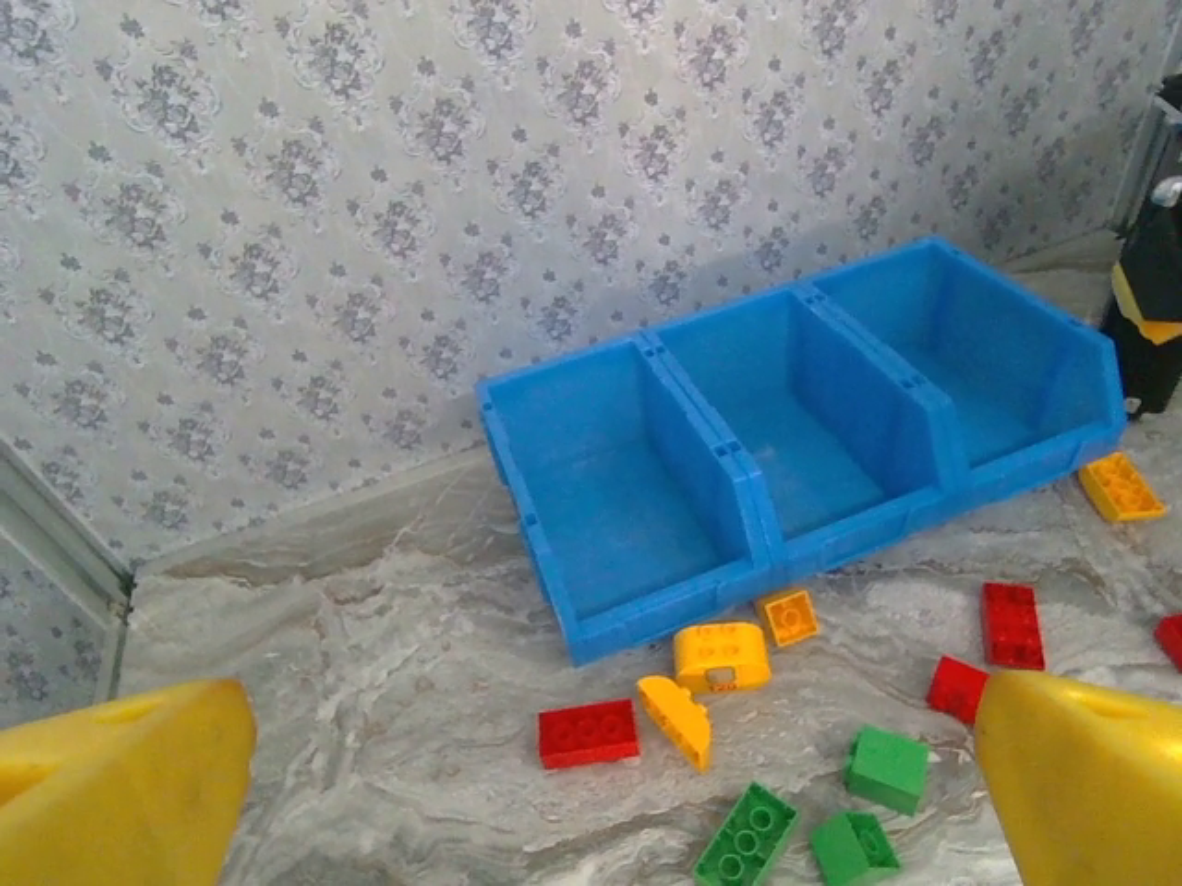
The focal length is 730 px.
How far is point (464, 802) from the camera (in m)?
0.470
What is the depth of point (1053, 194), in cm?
82.6
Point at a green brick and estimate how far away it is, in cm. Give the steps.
Pixel: (889, 765)
Edge pixels: (876, 802), (898, 736)
Apparent size = √((898 − 876)² + (802 − 736)²) = 70 px
Actual size ≈ 4.2 cm
Depth = focal length × actual size / apparent size = 730 × 4.2 / 70 = 43.8 cm
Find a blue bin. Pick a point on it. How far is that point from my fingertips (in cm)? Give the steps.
Where the fingertips would meet: at (610, 716), depth ≈ 9.3 cm
Blue bin: at (708, 460), depth ≈ 53.2 cm
Forward = object depth − fingertip depth = 53.2 − 9.3 = 43.9 cm
Right of the fingertips ≈ 7.8 cm
Down from the fingertips ≈ -2.3 cm
Distance = √(forward² + right² + down²) = √(43.9² + 7.8² + (-2.3)²) = 44.6 cm
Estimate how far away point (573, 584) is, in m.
0.582
